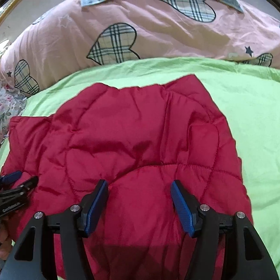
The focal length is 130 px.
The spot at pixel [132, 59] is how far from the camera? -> The depth is 40.9 cm.
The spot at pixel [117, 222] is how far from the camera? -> The depth is 9.7 cm.
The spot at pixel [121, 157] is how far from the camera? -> The depth is 13.7 cm.
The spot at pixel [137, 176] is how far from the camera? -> The depth is 12.7 cm.
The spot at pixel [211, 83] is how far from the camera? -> The depth is 31.4 cm.
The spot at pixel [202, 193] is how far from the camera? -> The depth is 10.2 cm.
